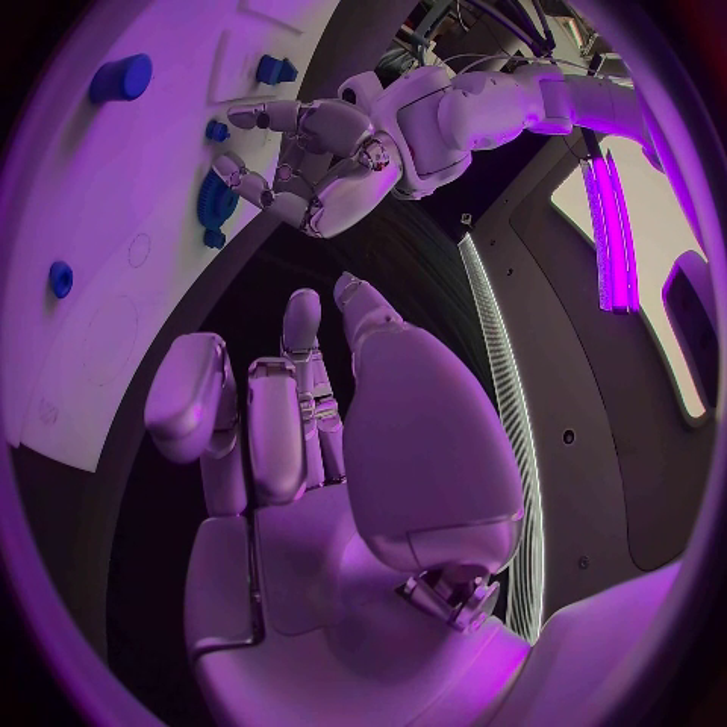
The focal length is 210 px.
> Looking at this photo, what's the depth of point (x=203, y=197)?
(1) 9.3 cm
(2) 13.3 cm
(2) 13.3 cm
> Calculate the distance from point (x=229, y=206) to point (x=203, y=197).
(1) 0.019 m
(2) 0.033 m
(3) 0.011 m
(2) 0.033 m
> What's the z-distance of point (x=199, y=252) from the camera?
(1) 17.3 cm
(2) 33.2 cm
(1) 17.3 cm
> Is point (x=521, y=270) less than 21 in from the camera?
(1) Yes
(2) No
(2) No
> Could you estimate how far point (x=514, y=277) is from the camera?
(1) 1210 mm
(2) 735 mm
(1) 1210 mm
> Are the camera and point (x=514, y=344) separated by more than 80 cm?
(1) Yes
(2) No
(1) Yes
